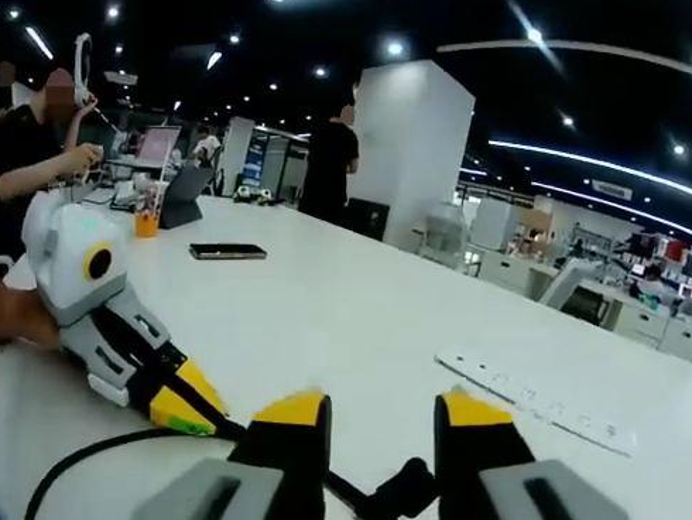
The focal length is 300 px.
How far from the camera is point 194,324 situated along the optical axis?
31.7cm

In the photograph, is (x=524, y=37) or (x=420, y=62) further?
(x=420, y=62)

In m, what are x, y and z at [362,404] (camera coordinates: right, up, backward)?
(0.012, -0.135, -0.255)

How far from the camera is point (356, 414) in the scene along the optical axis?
0.786 ft

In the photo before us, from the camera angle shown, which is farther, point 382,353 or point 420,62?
point 420,62

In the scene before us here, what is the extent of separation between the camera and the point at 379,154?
9.707ft

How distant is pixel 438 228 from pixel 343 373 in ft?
7.842

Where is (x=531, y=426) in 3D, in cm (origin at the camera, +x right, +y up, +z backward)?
(19.0, -18.0, -23.4)

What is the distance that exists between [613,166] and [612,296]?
10.140 feet

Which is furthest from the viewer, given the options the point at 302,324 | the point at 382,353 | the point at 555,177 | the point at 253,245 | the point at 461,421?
the point at 555,177

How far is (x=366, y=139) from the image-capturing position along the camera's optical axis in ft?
10.167

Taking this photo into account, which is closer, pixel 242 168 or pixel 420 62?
pixel 420 62

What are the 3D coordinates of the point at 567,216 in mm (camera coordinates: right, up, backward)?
(4467, 863, -4805)

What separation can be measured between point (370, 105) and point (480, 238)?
200.3 centimetres

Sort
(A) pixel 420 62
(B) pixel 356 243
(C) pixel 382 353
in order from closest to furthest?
(C) pixel 382 353 → (B) pixel 356 243 → (A) pixel 420 62

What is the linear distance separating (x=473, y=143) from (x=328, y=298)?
198.92 inches

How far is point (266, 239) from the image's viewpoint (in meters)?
0.828

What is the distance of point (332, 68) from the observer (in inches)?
140.39

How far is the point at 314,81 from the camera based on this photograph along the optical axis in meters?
4.086

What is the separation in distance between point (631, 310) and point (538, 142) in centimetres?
361.8

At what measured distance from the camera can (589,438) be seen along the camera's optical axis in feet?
0.646

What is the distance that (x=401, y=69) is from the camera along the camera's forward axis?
8.993ft

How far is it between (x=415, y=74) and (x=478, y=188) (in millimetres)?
2851
